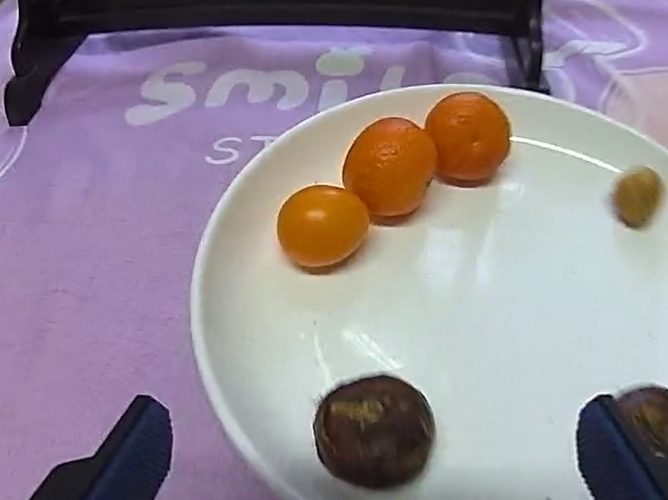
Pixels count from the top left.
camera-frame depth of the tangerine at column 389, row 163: 10 inches
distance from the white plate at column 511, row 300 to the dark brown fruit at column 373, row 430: 4 inches
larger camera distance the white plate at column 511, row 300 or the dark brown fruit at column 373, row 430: The white plate
